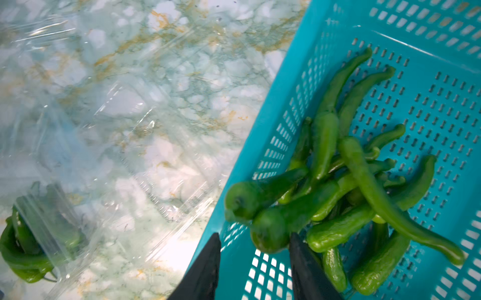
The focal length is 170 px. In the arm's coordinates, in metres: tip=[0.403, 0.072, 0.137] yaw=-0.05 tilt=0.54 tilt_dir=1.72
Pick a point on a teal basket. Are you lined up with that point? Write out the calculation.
Teal basket: at (429, 90)
Spot straight below the gripper: (249, 242)
Offset right in the image ~ 0.189 m
Offset up in the image ~ 0.118 m
Image right, in the arm's axes = (cos(yaw), sin(yaw)) = (cos(-0.05), sin(-0.05)) = (0.999, -0.050)
Image up, in the arm's axes = (-sin(yaw), cos(yaw)) = (0.050, 0.999)
Move = offset right * image right + offset up * image up = 0.189 * (0.999, -0.050) + 0.118 * (0.050, 0.999) = (0.195, 0.108) m
Target = tip + move = (0.403, 0.072) + (0.195, 0.108) = (0.598, 0.180) m
Distance to move = sqrt(0.195**2 + 0.108**2) = 0.223 m
Lined up (within 0.02 m)? 0.223 >= 0.02, so no
